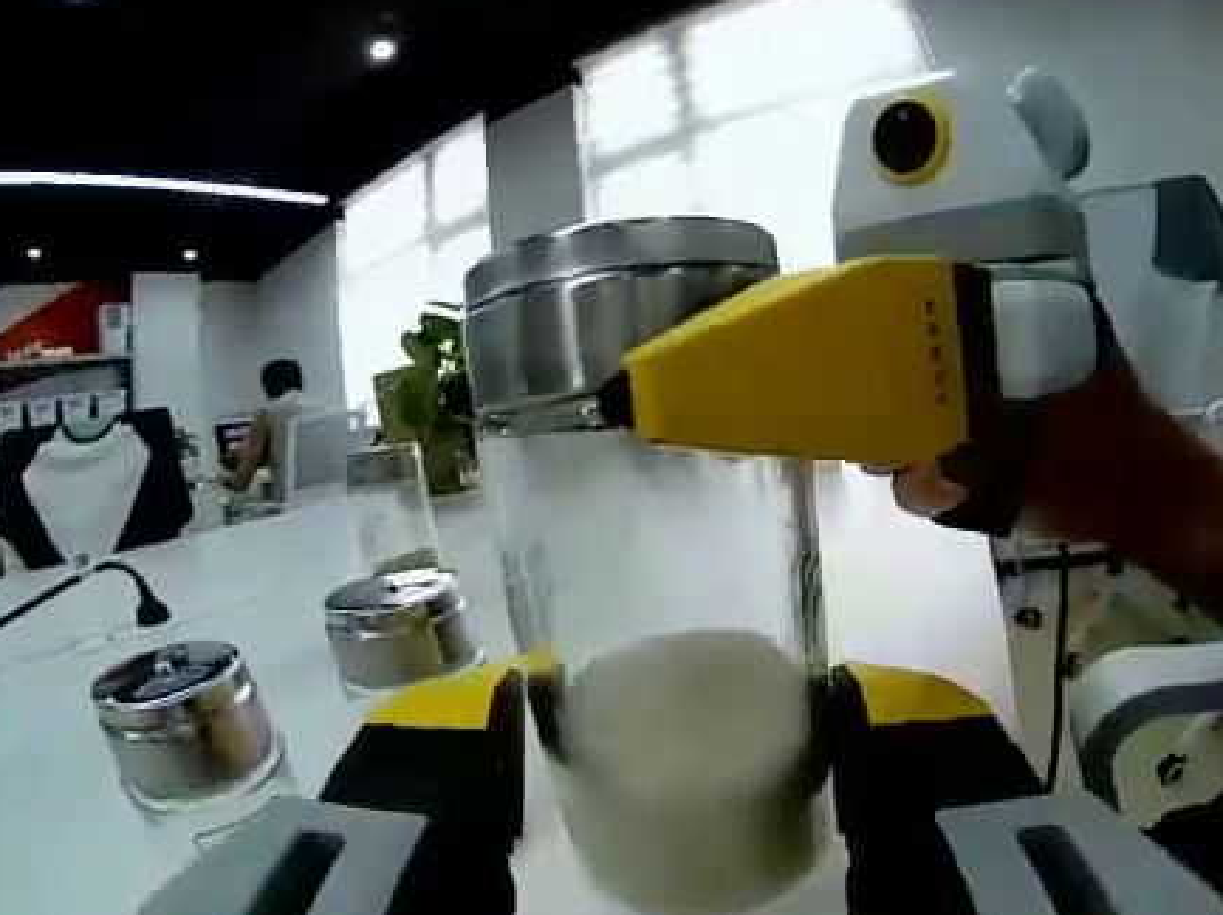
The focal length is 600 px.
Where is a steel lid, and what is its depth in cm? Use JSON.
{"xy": [648, 244], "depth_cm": 7.7}
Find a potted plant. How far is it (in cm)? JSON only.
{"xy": [433, 402], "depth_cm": 93.6}
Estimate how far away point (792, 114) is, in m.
2.294
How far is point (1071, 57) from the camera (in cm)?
165.0
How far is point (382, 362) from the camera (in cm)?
361.3
